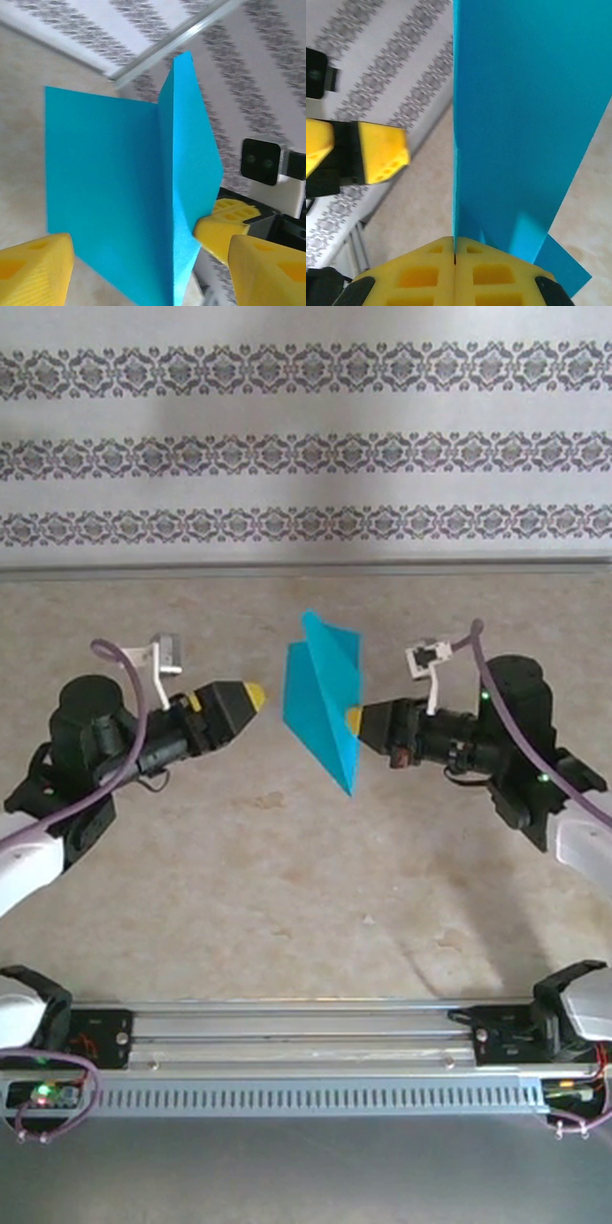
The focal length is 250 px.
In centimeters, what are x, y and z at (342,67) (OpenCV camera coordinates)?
(-30.5, -22.5, 64.7)

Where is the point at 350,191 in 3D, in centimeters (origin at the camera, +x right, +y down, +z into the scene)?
(-32.3, 11.5, 73.3)

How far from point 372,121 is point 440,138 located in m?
0.206

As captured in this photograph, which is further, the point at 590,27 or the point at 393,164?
the point at 393,164

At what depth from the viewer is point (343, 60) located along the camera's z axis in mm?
645

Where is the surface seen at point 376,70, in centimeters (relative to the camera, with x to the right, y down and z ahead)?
(-22.8, -22.8, 69.1)

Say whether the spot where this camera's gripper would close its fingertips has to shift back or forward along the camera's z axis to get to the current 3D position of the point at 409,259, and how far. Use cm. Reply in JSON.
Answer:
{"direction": "back", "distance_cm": 2.0}

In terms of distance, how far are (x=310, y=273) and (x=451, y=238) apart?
458 millimetres

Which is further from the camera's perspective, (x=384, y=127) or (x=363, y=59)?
(x=363, y=59)

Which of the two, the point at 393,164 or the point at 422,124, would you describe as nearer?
the point at 393,164

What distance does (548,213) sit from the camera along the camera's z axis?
0.364 ft

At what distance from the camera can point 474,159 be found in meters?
0.088

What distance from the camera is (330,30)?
0.615 meters

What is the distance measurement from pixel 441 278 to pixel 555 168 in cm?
6.1

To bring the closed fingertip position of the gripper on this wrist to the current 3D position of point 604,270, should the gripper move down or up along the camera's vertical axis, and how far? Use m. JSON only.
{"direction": "down", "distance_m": 0.091}

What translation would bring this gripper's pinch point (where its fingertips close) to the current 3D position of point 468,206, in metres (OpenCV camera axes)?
(0.006, -0.016, 0.004)

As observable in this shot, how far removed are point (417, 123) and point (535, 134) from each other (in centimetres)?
71.9

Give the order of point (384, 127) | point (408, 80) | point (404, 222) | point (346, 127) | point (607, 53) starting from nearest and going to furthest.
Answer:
point (607, 53), point (384, 127), point (346, 127), point (404, 222), point (408, 80)

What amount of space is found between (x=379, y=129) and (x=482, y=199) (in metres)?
0.143

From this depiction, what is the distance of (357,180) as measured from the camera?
0.769ft

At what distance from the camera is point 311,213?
0.693 m

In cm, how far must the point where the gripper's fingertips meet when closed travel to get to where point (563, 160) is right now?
5.4

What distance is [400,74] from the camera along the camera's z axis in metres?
0.725

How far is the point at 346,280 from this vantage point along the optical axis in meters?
0.493

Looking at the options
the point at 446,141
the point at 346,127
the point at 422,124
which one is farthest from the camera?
the point at 422,124

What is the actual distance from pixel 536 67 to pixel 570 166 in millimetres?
44

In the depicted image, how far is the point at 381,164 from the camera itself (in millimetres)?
211
